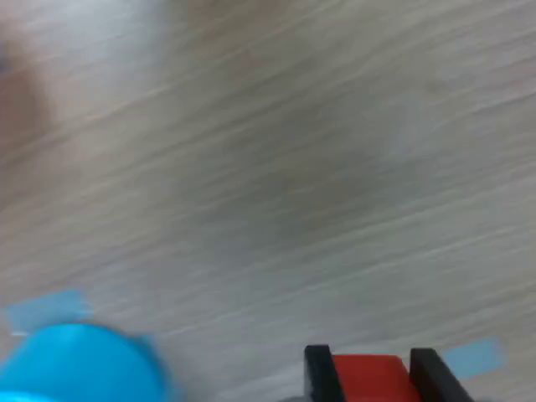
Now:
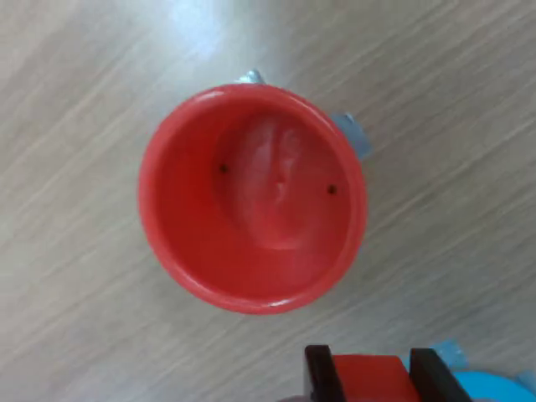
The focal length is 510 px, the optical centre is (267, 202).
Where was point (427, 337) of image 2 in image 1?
[42, 286]
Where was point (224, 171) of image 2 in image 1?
out of view
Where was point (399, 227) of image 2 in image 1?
[26, 164]
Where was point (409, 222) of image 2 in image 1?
[37, 161]
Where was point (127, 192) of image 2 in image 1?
out of view
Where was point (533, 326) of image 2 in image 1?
[145, 292]
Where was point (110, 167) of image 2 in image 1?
out of view
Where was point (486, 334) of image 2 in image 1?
[100, 292]
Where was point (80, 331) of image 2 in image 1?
out of view
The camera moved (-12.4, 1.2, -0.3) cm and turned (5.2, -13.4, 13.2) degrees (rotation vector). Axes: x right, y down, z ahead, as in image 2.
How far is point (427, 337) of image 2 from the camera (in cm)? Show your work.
Match in image 1: (42, 286)
Lens distortion: small
Corrected for the turn = (42, 286) rotated by (-5.2, 13.4, -13.2) degrees = (198, 361)
Shift in x = 198 - 427 = -229 px
Pixels from centre = 198 - 267 = -69 px
Depth = (focal length * move right - pixels from centre * move ahead) / shift = (510 * (-12.4) - (-69) * (-0.3)) / (-229) = (-6324 - 20.7) / (-229) = -6344.7 / (-229) = 27.7 cm
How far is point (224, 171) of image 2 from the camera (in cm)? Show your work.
Match in image 1: out of view, so can't triangulate
Estimated depth ~ 27.5 cm
